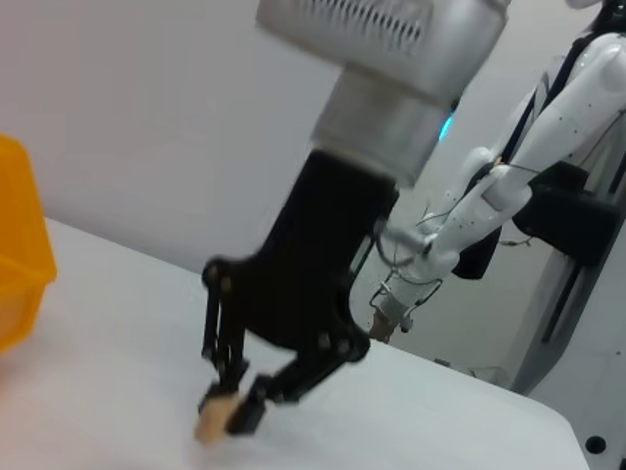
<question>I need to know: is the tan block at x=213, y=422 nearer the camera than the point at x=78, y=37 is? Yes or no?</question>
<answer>yes</answer>
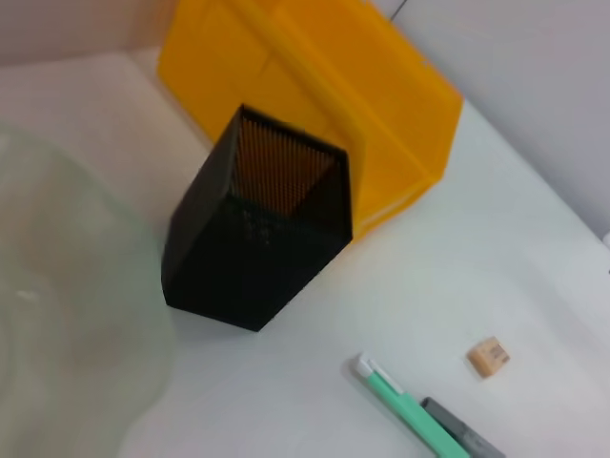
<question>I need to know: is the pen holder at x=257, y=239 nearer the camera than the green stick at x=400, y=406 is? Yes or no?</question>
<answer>yes</answer>
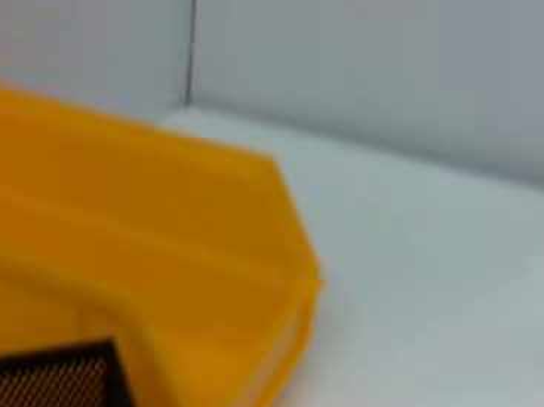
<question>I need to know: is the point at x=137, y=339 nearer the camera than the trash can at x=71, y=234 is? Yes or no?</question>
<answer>yes</answer>
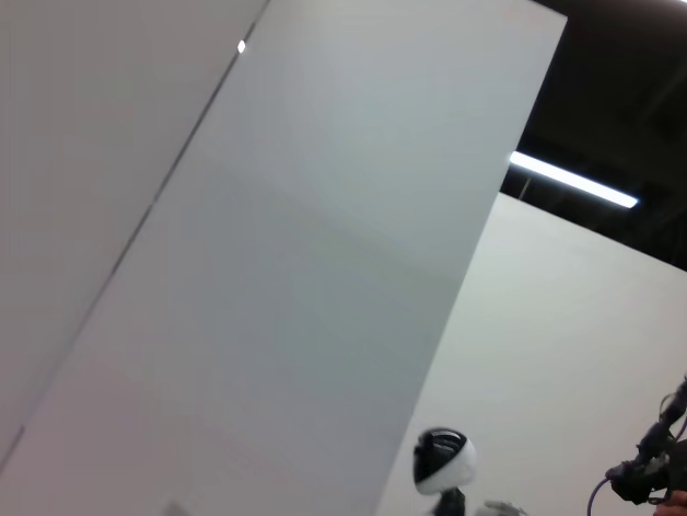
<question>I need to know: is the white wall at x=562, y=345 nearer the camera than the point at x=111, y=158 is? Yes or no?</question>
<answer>no</answer>
